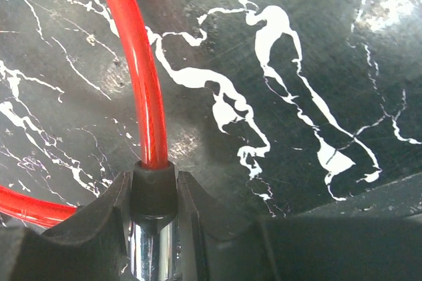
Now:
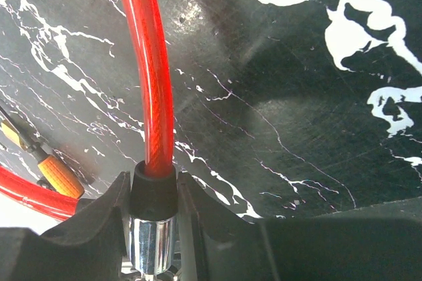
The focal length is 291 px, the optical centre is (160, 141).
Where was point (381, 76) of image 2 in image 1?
[243, 138]
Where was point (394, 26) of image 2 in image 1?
[247, 110]
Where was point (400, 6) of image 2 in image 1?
[249, 99]
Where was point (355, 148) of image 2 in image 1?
[232, 187]
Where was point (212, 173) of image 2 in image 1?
hidden
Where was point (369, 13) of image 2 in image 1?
[235, 100]
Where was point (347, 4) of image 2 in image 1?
[224, 93]
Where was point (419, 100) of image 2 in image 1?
[263, 155]
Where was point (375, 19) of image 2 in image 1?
[238, 104]
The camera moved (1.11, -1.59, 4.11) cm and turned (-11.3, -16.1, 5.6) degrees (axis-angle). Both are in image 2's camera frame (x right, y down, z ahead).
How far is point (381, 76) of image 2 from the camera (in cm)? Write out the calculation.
Match in image 1: (243, 138)
Lens distortion: small
Corrected for the turn = (243, 138) rotated by (11.3, 16.1, -5.6) degrees = (342, 61)
Parallax in x = 342 − 381 = -39 px
Pixels from centre = 342 − 160 = 182 px
Depth = (focal length × move right − pixels from centre × move ahead) / parallax = (291 × 1.11 − 182 × 4.11) / (-39) = (323.01 − 748.02) / (-39) = -425.01 / (-39) = 10.9 cm
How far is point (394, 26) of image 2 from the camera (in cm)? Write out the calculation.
Match in image 1: (247, 110)
Lens distortion: small
Corrected for the turn = (247, 110) rotated by (11.3, 16.1, -5.6) degrees = (347, 26)
Parallax in x = 347 − 394 = -47 px
Pixels from centre = 347 − 160 = 187 px
Depth = (focal length × move right − pixels from centre × move ahead) / parallax = (291 × 1.11 − 187 × 4.11) / (-47) = (323.01 − 768.57) / (-47) = -445.56 / (-47) = 9.5 cm
